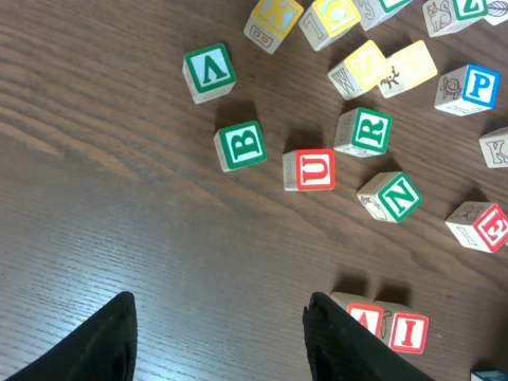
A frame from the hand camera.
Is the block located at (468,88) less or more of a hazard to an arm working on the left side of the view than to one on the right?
less
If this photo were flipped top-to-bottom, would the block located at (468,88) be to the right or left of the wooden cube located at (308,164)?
right
